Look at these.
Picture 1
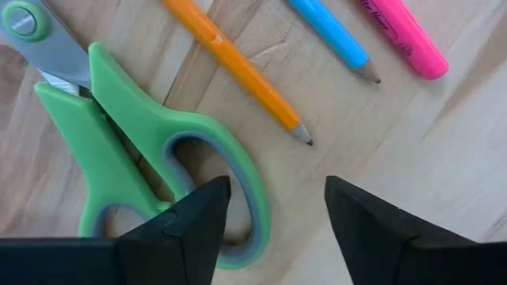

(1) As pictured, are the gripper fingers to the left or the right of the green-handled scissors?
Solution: right
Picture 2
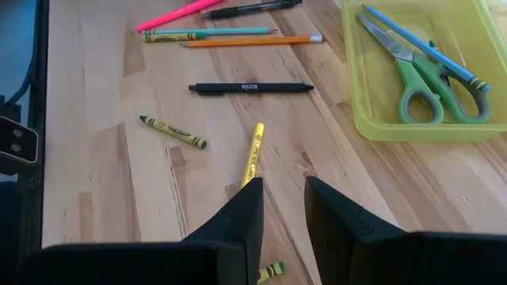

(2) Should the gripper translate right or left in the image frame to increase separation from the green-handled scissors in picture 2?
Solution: left
